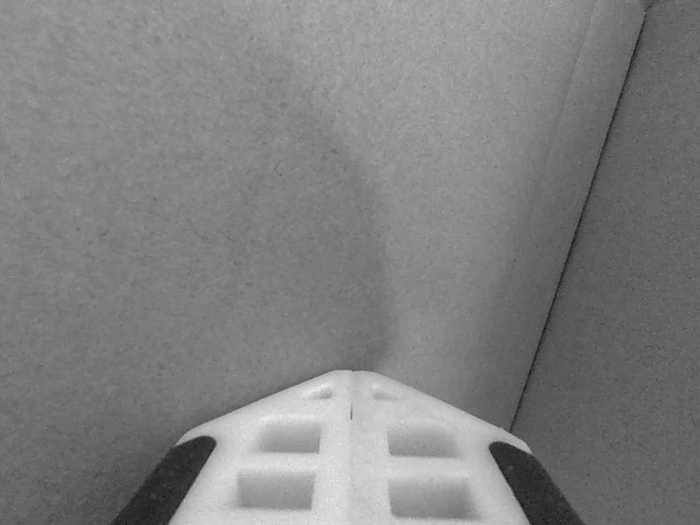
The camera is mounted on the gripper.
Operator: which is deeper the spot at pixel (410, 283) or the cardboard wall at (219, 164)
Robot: the spot at pixel (410, 283)
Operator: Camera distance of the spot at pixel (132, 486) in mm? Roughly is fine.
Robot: 66 mm
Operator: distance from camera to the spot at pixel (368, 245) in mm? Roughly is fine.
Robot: 88 mm
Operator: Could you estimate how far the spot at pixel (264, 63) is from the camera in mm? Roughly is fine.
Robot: 63 mm
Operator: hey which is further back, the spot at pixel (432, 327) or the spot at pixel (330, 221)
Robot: the spot at pixel (432, 327)
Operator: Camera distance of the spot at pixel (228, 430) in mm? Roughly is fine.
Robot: 66 mm
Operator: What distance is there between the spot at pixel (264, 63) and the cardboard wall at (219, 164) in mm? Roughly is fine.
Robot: 16 mm
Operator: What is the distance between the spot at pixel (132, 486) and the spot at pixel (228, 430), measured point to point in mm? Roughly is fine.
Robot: 17 mm
